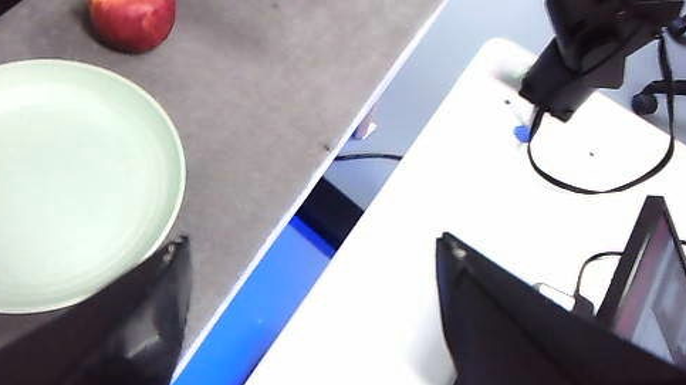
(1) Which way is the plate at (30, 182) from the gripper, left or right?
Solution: left
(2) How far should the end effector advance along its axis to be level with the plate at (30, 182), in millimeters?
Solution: 317 mm
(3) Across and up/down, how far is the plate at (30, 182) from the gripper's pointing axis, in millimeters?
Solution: 209 mm to the left, 134 mm down
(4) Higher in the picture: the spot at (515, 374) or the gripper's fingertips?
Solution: the gripper's fingertips
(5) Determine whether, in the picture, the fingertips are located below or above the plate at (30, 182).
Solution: below
